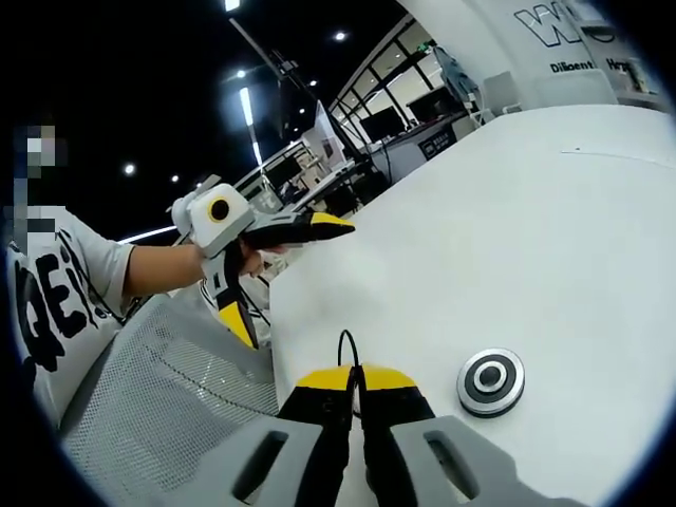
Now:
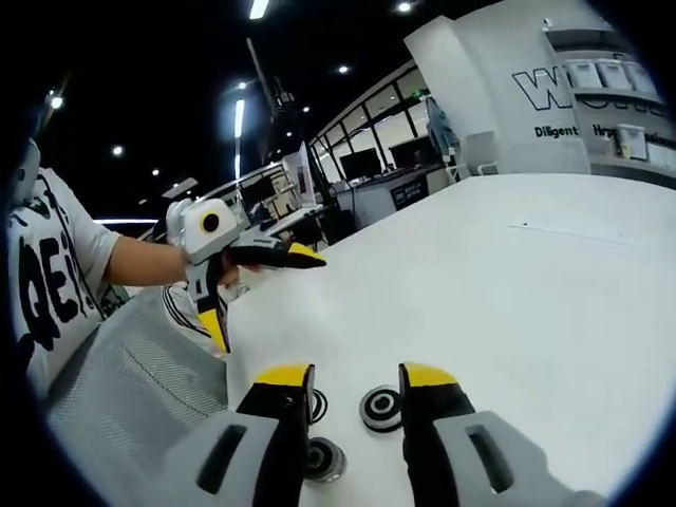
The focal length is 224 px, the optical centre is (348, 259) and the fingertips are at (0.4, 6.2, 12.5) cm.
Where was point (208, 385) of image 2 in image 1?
[252, 374]
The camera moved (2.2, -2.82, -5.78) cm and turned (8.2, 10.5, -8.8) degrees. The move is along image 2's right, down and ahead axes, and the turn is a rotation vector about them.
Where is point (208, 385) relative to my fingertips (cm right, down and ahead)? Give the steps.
In image 1: (252, 374)
Lens distortion: too large to triangulate
Depth by eye ~ 23.8 cm
Right of the camera ~ -20.2 cm
Down from the camera ~ 18.1 cm
From the fingertips = (right, down, depth) - fingertips = (-20.2, 18.1, 23.8) - (0.4, 6.2, 12.5) = (-20.6, 11.9, 11.3) cm
Would the fingertips close on that exact spot? no
